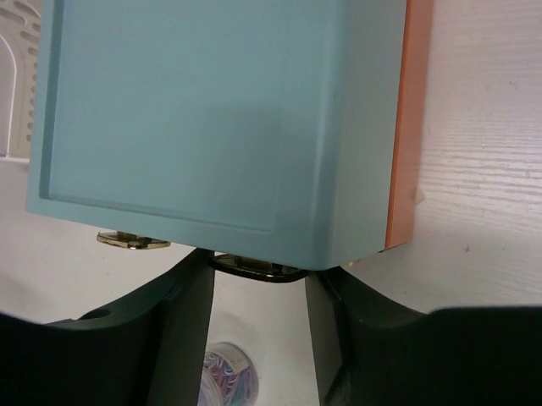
distance, fingertips to the dark drawer handle (cm) = 2.4
